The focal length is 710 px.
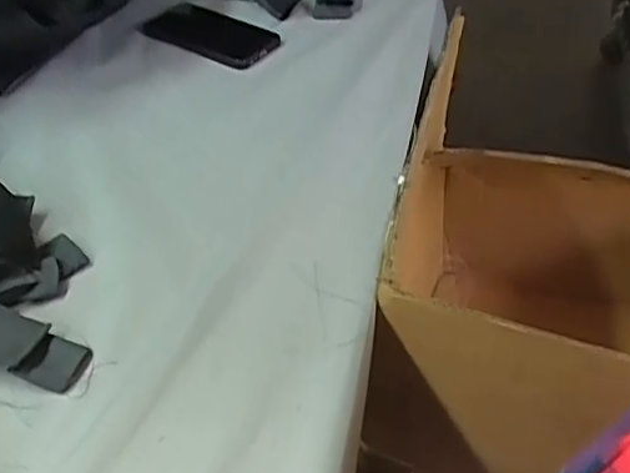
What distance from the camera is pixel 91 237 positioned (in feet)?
1.965

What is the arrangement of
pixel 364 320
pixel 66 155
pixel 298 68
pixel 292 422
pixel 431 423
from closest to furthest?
pixel 292 422 < pixel 364 320 < pixel 431 423 < pixel 66 155 < pixel 298 68

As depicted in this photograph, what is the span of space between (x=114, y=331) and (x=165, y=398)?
0.076m

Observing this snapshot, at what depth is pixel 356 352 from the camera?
19.51 inches

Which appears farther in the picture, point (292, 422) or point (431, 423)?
point (431, 423)

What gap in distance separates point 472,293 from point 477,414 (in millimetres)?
598

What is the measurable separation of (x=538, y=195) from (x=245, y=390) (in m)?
0.593

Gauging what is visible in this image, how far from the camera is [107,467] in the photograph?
1.477 feet

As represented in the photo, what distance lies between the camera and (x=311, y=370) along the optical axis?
0.489 m

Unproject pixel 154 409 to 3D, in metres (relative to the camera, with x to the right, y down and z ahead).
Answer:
(-0.109, 0.117, 0.481)

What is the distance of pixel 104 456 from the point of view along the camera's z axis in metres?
0.455

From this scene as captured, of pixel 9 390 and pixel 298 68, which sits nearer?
pixel 9 390

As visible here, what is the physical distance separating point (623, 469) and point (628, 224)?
76.2cm

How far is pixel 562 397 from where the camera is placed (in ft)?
1.685

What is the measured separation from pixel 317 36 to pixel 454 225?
388mm

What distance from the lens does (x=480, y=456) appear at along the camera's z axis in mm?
588

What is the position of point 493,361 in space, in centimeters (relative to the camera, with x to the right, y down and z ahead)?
(12.9, 9.0, 51.4)

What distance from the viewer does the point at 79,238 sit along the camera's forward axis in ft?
1.959

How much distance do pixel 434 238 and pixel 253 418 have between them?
0.643 meters

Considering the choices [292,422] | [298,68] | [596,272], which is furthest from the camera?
[596,272]

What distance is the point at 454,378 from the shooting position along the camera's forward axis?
0.540 meters

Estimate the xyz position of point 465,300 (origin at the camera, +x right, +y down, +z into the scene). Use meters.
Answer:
(0.242, 0.102, 1.138)

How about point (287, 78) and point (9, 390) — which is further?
point (287, 78)
